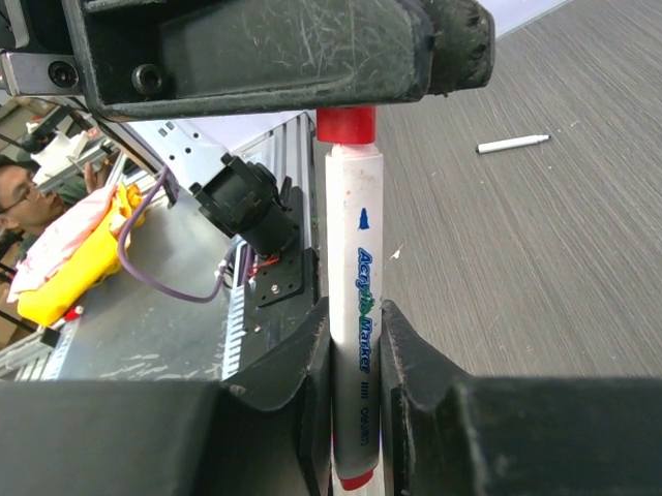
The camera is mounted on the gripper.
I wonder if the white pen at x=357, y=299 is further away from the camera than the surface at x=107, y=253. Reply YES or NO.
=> NO
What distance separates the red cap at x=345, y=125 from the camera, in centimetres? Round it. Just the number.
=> 9
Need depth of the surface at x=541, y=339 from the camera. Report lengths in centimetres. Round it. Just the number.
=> 36
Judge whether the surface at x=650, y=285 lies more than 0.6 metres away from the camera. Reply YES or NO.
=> NO
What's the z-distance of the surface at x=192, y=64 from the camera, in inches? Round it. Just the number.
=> 4
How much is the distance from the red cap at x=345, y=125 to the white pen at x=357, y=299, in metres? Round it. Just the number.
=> 0.04
